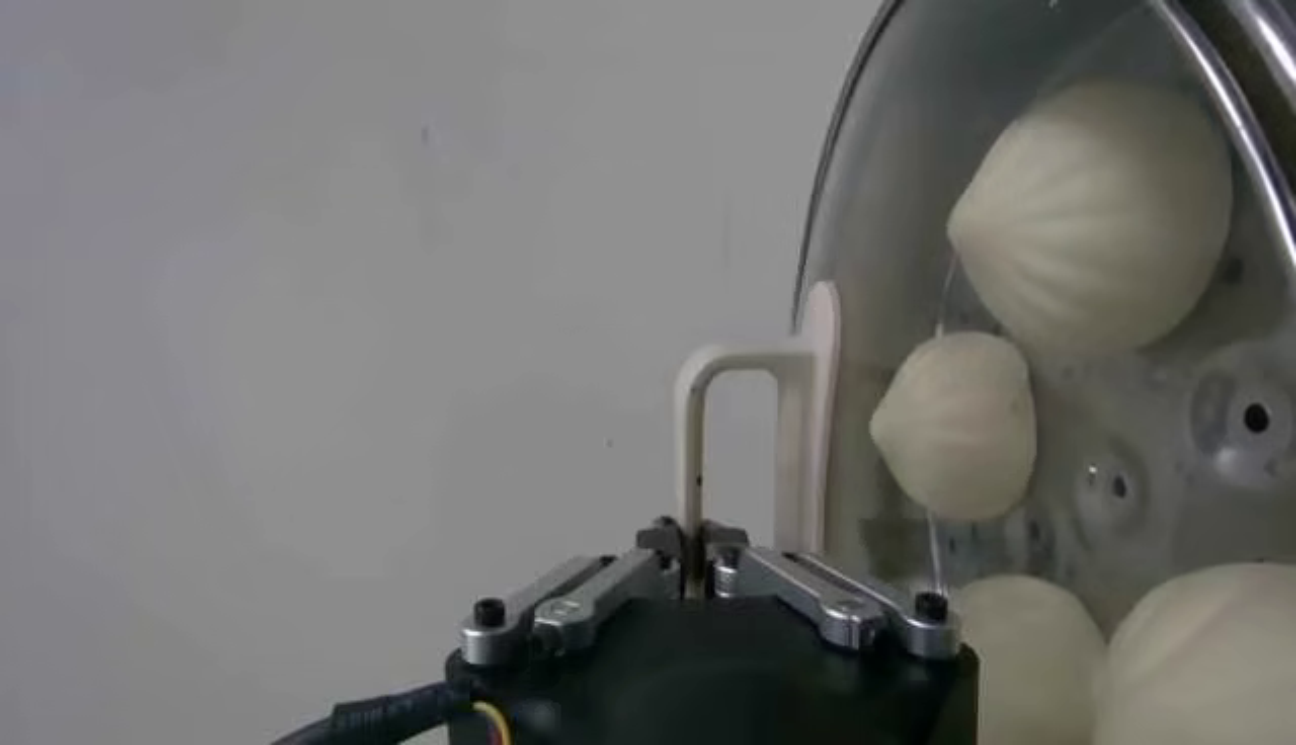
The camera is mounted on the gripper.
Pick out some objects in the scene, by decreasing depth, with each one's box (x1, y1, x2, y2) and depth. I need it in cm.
white steamed bun: [869, 332, 1037, 520], 24.5 cm
white steamed bun: [948, 83, 1233, 354], 17.0 cm

